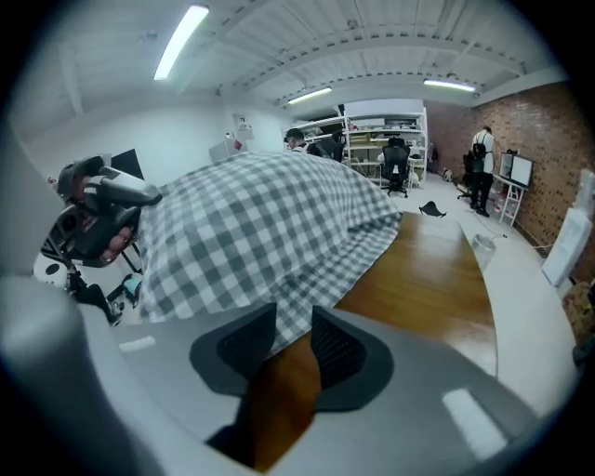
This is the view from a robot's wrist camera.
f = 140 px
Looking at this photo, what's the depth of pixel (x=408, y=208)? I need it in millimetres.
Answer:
Approx. 1784 millimetres.
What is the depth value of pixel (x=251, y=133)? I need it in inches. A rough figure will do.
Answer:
Approx. 98 inches.
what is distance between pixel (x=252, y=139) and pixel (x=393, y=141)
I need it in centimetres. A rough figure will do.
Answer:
Approx. 265 centimetres.
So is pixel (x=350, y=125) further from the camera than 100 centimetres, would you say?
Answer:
Yes.
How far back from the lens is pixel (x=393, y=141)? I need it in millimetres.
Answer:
Approx. 1853 millimetres.
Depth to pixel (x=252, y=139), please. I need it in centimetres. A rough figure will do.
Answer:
Approx. 255 centimetres.
